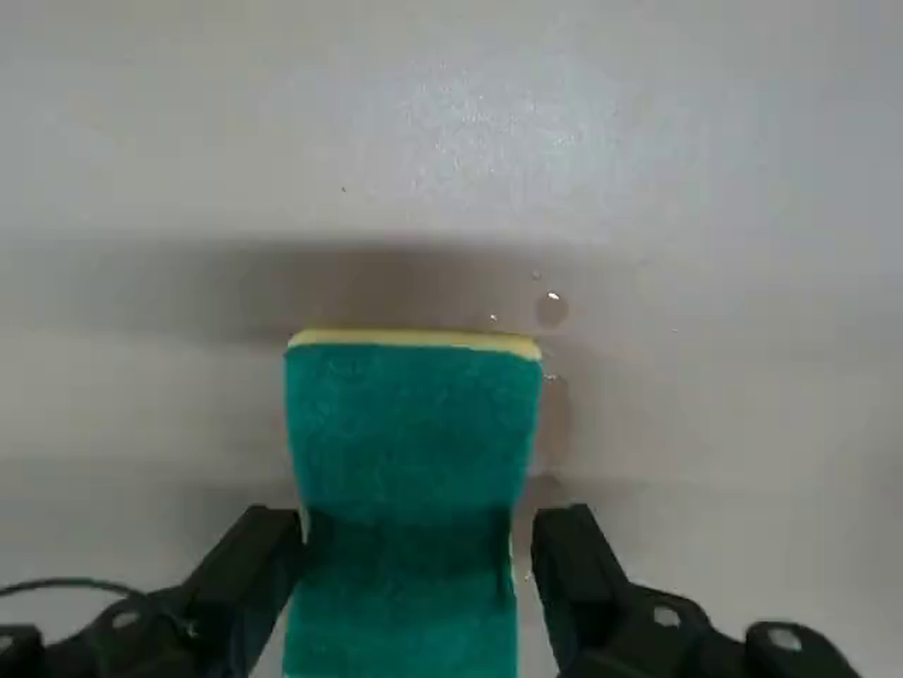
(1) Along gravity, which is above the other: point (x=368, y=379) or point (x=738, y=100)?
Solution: point (x=368, y=379)
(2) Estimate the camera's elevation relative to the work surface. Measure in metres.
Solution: 0.164
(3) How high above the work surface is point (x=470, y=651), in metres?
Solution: 0.033
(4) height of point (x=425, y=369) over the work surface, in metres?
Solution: 0.032
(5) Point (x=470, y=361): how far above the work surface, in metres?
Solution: 0.032
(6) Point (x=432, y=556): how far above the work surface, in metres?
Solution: 0.030
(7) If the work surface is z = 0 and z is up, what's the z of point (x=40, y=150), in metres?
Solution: 0.000
